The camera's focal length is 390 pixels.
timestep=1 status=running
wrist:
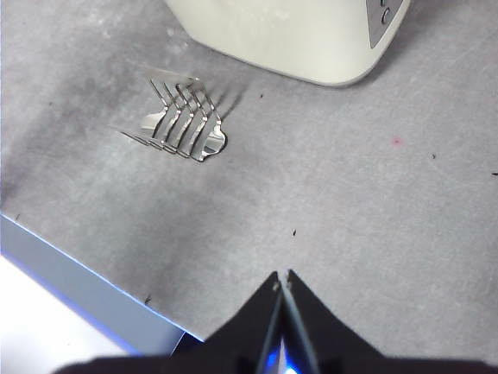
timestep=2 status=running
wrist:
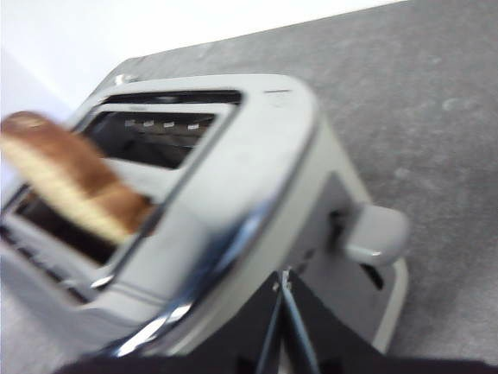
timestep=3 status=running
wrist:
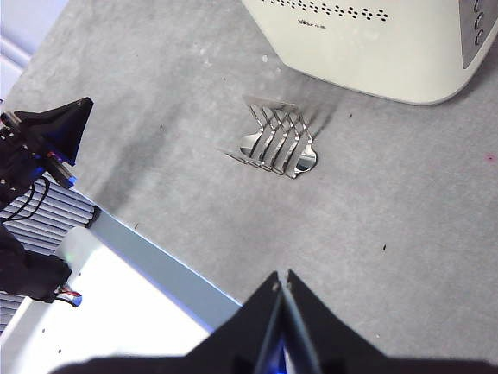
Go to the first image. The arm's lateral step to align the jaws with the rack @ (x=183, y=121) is 12 centimetres left.
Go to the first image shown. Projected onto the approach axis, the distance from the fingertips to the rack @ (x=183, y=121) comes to 36 centimetres.
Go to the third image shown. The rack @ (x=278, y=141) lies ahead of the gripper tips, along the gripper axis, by 39 centimetres.
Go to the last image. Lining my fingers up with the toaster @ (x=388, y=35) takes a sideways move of 9 centimetres right.
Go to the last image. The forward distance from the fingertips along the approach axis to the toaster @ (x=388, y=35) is 25 centimetres.
